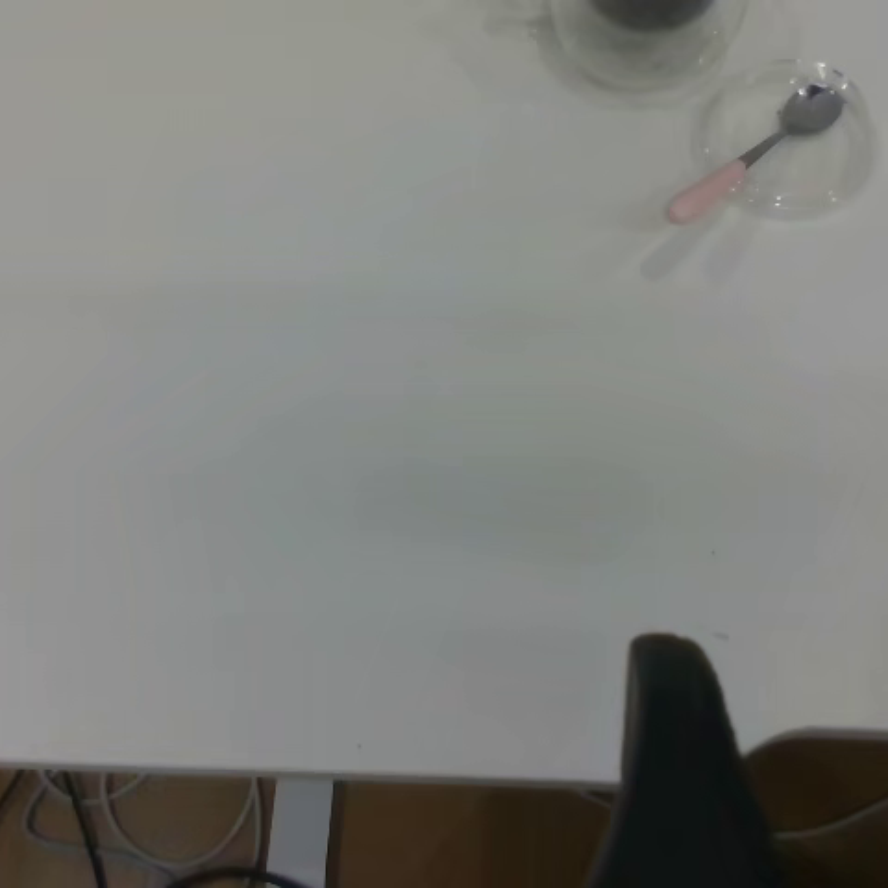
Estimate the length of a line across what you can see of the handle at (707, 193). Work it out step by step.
True span: about 4.7 cm
Opposite edges: (670, 218), (746, 167)
Span in the image = sqrt((746 - 670)^2 + (218 - 167)^2) = 92 px
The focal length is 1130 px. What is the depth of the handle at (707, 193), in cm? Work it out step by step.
Depth = focal length * true span / span in the image = 1130 * 4.7 / 92 = 57.7 cm
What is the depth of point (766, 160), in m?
0.572
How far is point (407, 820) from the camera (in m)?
1.156
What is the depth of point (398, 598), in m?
0.477
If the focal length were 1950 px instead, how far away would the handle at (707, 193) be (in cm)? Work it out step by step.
Depth = focal length * true span / span in the image = 1950 * 4.7 / 92 = 99.6 cm
